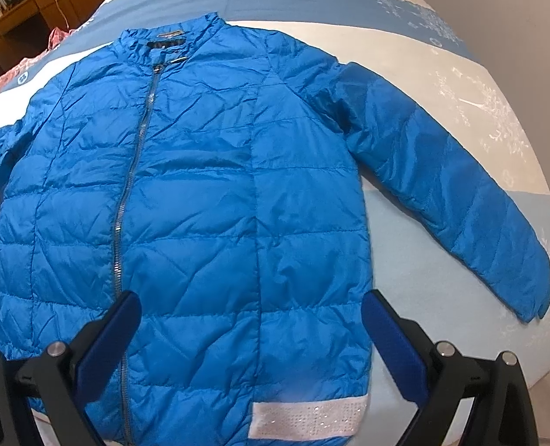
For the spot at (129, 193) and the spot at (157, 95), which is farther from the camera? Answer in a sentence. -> I think the spot at (157, 95).
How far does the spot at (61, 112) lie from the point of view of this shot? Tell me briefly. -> Close to 27.5 cm.
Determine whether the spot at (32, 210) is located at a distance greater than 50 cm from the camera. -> no
